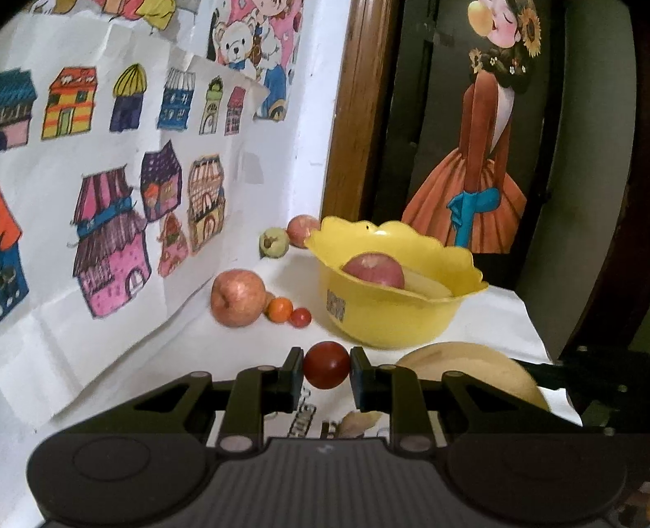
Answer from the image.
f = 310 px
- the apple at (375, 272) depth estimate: 301 millimetres
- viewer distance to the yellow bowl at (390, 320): 291 millimetres
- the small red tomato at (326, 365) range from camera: 137 millimetres
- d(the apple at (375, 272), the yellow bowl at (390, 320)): 50 millimetres
